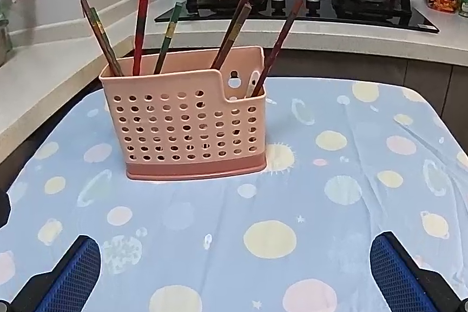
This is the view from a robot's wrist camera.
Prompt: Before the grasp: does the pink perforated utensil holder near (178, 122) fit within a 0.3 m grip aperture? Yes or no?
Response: Yes.

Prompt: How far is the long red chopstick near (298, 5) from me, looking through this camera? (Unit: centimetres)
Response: 36.4 cm.

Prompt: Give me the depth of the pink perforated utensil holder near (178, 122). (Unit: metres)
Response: 0.374 m.

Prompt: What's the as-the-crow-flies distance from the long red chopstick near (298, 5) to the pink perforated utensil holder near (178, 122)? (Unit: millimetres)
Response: 195 mm.

